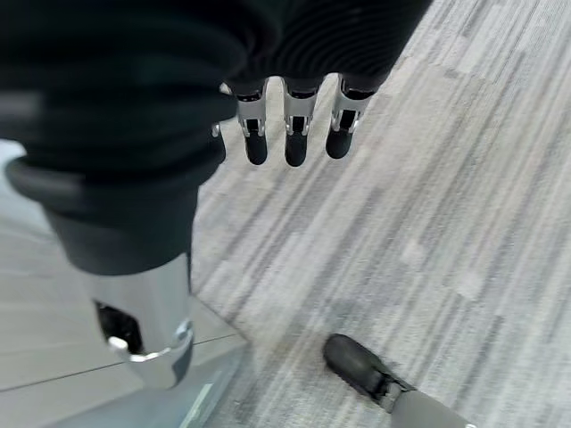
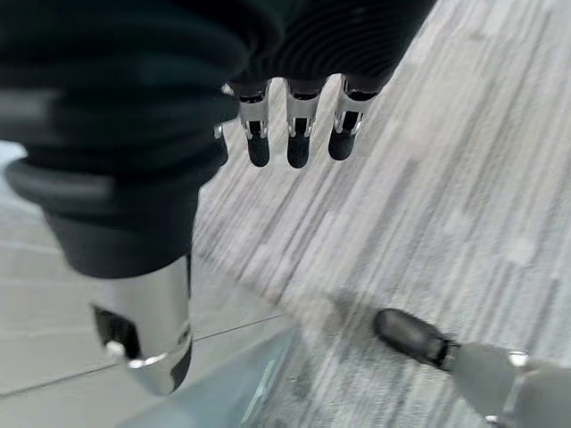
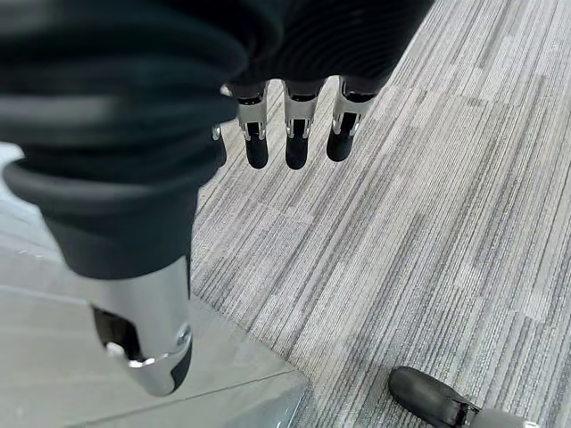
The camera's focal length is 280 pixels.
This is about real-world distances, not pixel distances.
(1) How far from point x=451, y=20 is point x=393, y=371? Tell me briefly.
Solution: It comes to 88.8 cm.
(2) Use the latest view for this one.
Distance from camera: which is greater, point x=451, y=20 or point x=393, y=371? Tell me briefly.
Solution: Point x=451, y=20 is deeper.
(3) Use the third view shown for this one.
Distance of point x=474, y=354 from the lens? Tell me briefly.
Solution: Close to 47.4 cm.
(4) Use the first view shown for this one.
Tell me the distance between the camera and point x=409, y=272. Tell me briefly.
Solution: Around 52.4 cm.
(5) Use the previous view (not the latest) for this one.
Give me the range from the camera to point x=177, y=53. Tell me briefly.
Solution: Estimated at 4.8 cm.
